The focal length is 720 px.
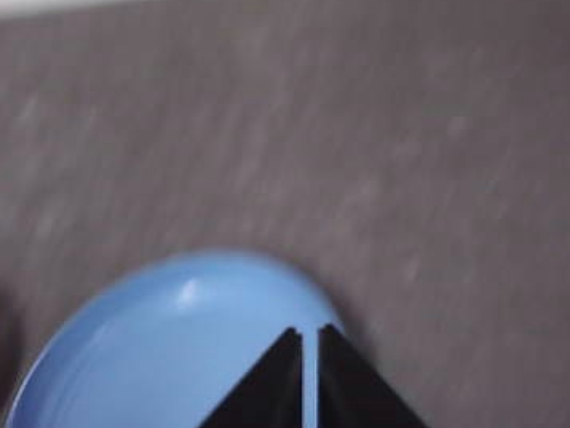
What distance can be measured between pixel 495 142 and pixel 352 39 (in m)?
0.186

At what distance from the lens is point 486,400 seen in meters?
0.378

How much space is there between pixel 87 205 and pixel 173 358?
179 mm

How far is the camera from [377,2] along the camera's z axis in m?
0.648

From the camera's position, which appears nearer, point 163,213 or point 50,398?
point 50,398

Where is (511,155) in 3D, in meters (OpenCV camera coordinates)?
(0.154, -0.040, 0.482)

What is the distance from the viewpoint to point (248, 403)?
0.096 metres

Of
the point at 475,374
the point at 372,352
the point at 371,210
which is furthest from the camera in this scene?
the point at 371,210

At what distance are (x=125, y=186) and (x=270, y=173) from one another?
0.393 ft

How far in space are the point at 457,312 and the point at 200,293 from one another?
0.527 ft

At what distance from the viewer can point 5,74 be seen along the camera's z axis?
0.739 meters

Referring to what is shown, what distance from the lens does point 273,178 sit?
0.531 m

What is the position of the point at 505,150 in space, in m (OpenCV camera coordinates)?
(0.151, -0.043, 0.486)

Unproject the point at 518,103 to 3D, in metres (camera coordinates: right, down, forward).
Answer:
(0.169, -0.080, 0.513)

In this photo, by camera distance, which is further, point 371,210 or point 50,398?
point 371,210

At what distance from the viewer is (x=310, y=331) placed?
0.420 metres

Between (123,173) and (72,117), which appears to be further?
(72,117)

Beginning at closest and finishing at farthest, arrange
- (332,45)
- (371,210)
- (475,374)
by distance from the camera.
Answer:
(475,374) → (371,210) → (332,45)

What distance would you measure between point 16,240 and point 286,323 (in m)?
0.247

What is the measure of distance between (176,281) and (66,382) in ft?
0.286

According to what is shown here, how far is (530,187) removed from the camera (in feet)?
1.507

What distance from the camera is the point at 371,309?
43.4cm

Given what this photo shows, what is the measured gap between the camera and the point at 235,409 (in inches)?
3.69
